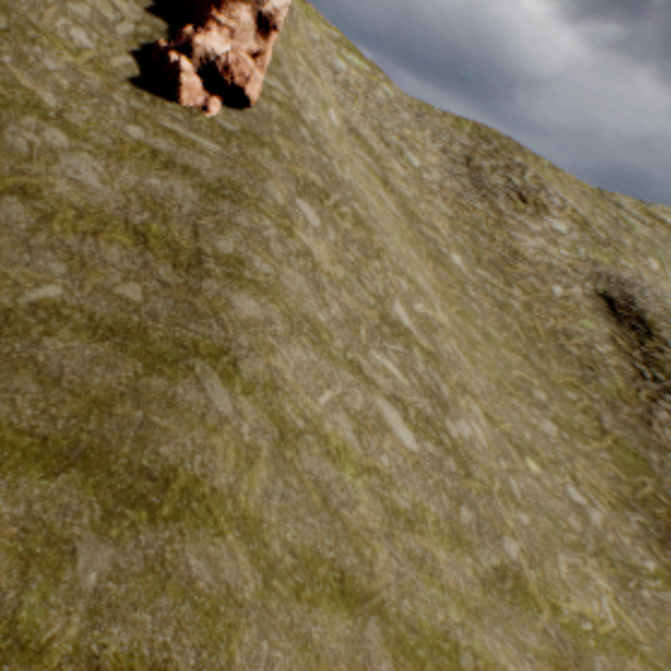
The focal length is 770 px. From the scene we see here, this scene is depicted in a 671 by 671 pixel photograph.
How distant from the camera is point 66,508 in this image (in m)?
11.6

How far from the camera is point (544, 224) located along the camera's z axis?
44.1 meters

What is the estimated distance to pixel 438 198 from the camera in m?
37.9

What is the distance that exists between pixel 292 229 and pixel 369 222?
453 cm

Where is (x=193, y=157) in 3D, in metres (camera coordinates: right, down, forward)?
(-3.81, -4.66, 19.92)

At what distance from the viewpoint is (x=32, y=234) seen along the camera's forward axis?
605 inches

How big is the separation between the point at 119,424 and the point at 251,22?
16887 mm

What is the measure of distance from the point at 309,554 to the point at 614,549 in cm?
1308

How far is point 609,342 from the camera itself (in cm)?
3484

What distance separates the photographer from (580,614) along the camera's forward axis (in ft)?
65.1

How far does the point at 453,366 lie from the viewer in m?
23.8

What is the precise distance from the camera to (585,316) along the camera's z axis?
118 ft

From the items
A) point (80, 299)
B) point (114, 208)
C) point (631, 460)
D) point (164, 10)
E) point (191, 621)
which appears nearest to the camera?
point (191, 621)

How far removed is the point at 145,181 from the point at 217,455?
7.87 m

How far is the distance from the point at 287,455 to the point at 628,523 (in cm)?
1469

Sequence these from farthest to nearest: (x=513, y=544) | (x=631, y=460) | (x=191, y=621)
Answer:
(x=631, y=460)
(x=513, y=544)
(x=191, y=621)

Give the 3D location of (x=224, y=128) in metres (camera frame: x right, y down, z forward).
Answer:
(-3.25, -5.87, 21.75)

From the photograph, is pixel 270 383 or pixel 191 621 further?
pixel 270 383

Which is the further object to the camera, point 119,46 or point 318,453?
point 119,46

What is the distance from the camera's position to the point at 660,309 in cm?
3932

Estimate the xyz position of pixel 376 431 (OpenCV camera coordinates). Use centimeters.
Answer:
(84, 225, 1813)

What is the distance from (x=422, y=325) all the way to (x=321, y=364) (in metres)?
6.46

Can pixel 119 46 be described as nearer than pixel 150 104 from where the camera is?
No
